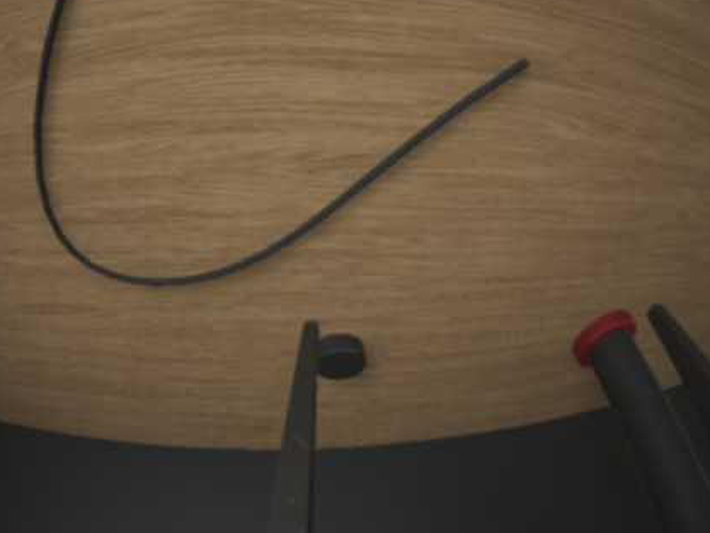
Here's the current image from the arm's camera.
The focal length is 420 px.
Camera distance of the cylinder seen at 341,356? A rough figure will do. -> I'd estimate 38 cm.
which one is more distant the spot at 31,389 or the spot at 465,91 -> The spot at 31,389 is further away.
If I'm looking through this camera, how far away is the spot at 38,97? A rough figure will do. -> Depth: 20 cm.
